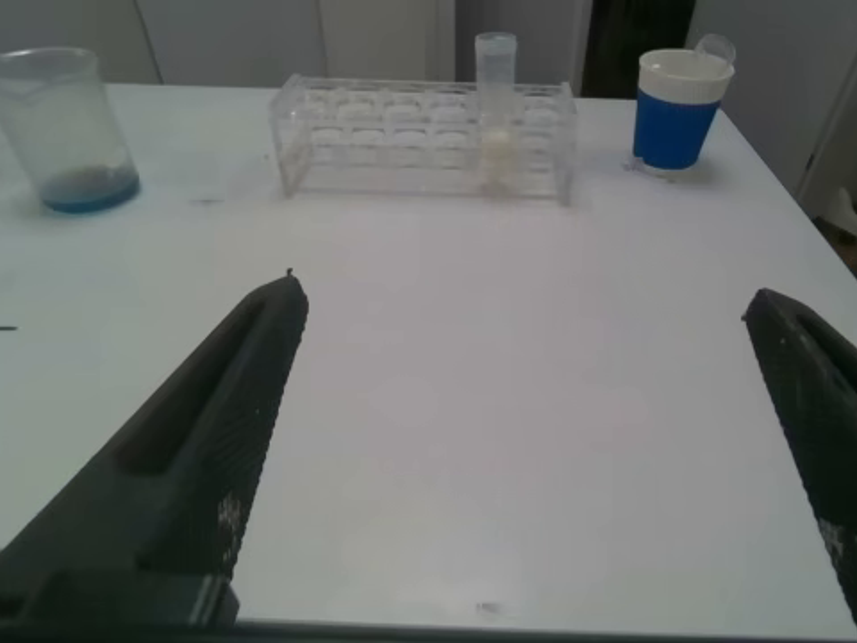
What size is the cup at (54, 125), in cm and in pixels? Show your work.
Physical size ≈ 12.2 cm
Edges: (28, 50), (85, 212)
Size in pixels = √((85 - 28)² + (212 - 50)²) = 172 px
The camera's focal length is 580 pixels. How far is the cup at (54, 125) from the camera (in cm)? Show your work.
Distance = focal length · physical size / size in pixels = 580 · 12.2 / 172 = 41.1 cm
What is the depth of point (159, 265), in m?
0.406
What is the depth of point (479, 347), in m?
0.350
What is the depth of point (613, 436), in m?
0.303
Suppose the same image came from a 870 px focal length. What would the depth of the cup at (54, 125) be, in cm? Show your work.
Distance = focal length · physical size / size in pixels = 870 · 12.2 / 172 = 61.7 cm
